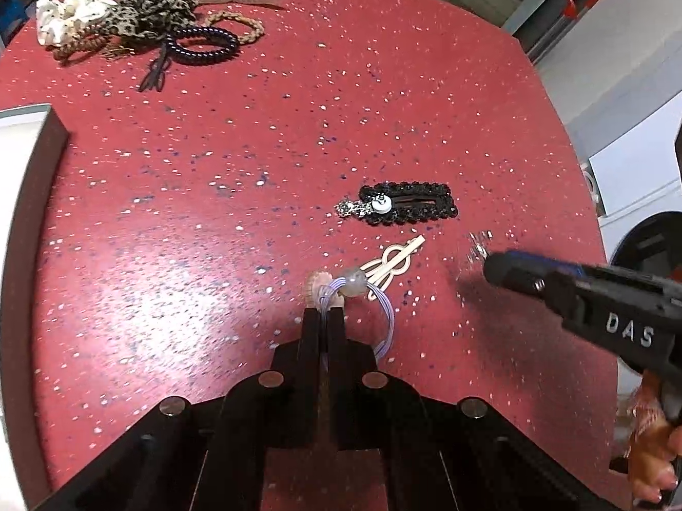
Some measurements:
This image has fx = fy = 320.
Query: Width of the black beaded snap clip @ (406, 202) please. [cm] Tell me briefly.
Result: Just about 2.9cm.
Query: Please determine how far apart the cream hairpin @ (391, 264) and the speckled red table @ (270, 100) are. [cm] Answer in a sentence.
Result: I get 15.0cm.
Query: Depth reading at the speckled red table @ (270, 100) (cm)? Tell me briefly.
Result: Roughly 22.4cm from the viewpoint.
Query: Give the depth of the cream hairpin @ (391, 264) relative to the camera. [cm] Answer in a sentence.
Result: The camera is 20.1cm from the cream hairpin @ (391, 264).
